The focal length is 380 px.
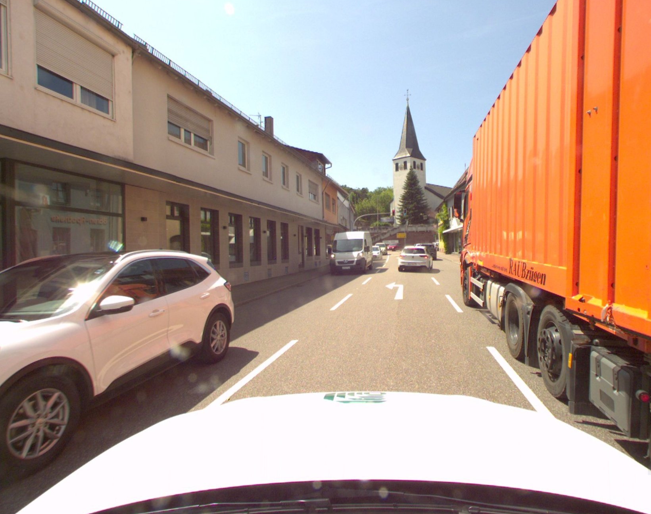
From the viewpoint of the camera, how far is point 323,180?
29.3 m

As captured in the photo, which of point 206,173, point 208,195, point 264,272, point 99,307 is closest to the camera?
point 99,307

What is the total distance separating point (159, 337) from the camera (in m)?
4.39

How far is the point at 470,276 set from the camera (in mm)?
9067

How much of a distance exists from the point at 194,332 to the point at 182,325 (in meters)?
0.29

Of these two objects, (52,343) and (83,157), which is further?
(83,157)

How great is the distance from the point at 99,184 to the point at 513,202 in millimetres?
10083

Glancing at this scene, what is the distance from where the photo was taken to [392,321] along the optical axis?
294 inches

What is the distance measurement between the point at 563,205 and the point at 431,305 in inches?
277

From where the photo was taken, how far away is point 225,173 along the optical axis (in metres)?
15.1

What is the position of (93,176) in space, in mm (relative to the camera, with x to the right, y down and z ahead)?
(-5295, -1835, 9167)

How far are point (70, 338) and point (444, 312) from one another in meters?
7.00

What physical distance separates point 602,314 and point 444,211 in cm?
4591

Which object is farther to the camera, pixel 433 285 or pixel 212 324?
pixel 433 285

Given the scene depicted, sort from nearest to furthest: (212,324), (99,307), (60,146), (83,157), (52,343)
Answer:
(52,343)
(99,307)
(212,324)
(60,146)
(83,157)

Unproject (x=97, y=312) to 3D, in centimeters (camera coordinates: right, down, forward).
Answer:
(-207, 50, 368)

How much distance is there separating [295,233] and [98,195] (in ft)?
45.2

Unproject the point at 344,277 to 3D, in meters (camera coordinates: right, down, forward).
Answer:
(1.05, 1.00, 19.74)

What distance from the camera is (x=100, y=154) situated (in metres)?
7.78

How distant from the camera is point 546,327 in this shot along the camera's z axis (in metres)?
4.04

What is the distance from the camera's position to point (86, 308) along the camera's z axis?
368 cm

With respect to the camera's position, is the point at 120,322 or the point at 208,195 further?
the point at 208,195

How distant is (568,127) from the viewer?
269 cm
